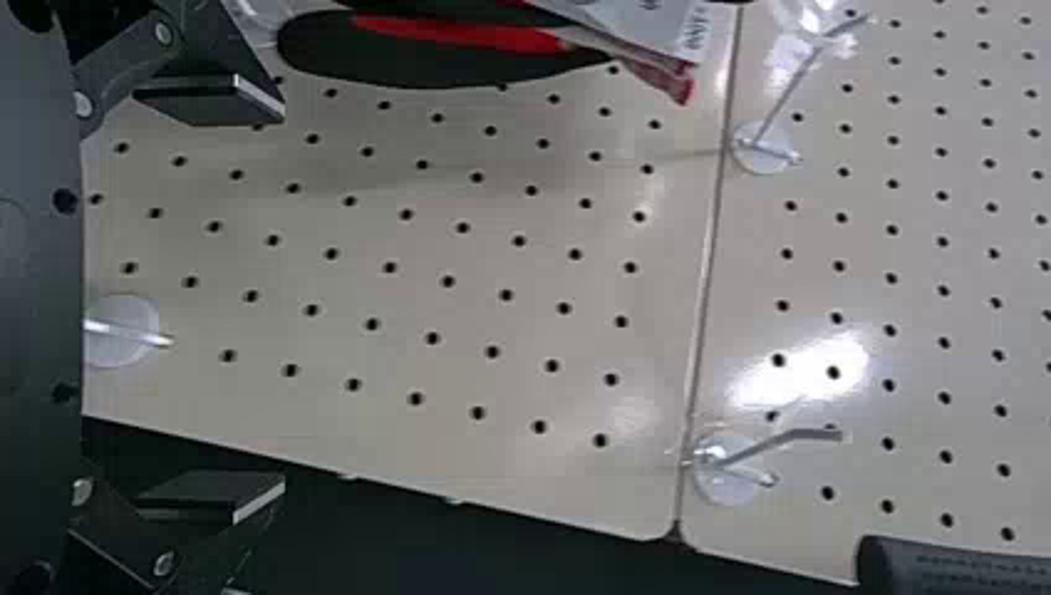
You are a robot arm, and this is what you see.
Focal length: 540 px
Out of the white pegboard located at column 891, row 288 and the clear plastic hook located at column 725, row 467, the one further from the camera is the white pegboard.
